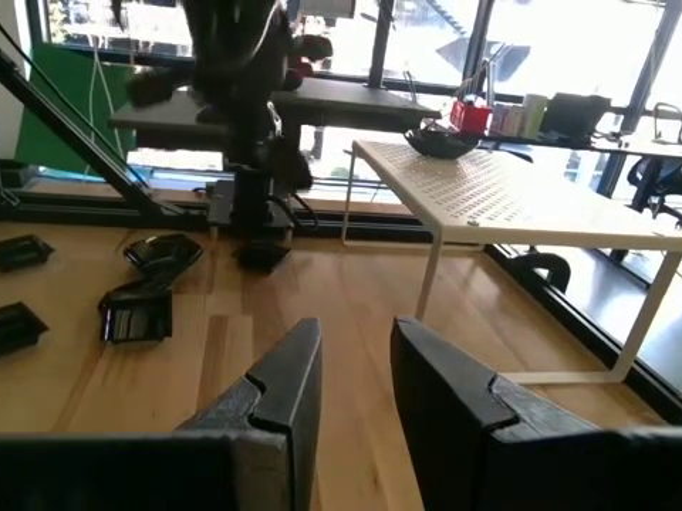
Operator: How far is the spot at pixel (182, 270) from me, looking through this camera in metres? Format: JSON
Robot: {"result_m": 0.529}
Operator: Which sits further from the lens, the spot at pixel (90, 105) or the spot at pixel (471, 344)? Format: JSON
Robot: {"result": "spot at pixel (90, 105)"}
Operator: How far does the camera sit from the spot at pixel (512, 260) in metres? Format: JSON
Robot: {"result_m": 0.667}
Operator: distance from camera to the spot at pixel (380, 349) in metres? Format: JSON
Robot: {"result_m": 0.460}
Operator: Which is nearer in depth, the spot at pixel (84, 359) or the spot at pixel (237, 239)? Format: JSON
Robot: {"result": "spot at pixel (84, 359)"}
